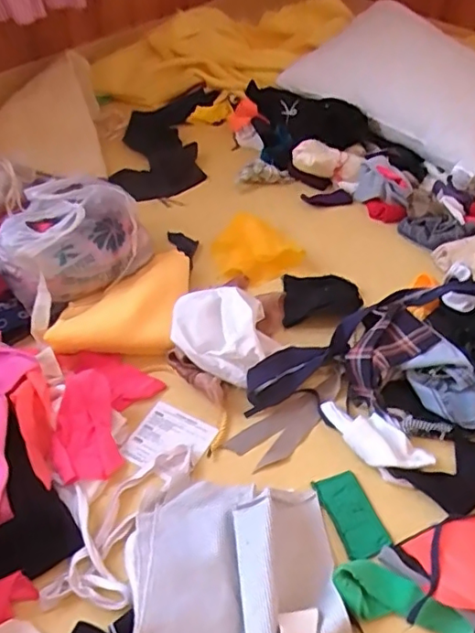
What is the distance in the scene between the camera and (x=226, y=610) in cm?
53.8

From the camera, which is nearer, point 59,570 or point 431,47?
point 59,570

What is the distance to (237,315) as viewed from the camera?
786mm

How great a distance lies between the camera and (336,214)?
1.118m

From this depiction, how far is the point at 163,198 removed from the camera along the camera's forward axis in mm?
1176

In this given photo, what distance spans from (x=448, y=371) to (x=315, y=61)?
0.817m

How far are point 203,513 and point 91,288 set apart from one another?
1.334ft

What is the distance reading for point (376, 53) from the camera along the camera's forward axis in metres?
1.194

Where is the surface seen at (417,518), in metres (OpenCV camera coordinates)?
(0.208, 0.232, 0.632)

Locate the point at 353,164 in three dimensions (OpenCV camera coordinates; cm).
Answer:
(22.6, -29.3, 109.9)

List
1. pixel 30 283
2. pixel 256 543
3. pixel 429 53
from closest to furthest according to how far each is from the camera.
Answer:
pixel 256 543 < pixel 30 283 < pixel 429 53

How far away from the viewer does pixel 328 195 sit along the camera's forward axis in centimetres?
112.4

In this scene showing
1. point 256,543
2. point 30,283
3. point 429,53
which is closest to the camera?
point 256,543

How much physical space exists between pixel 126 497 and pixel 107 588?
10.7cm

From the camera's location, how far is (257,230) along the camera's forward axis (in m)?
0.945

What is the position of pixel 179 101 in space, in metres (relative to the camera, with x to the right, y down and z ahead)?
(-0.141, -0.533, 1.438)

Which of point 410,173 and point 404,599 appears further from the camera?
point 410,173

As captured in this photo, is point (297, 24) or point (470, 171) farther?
point (297, 24)

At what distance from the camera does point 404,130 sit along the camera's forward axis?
1.170 m

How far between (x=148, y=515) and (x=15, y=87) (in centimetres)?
156.1

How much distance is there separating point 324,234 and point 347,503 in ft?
1.907

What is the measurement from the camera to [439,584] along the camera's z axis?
0.549 meters

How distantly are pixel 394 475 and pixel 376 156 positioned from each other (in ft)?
2.167
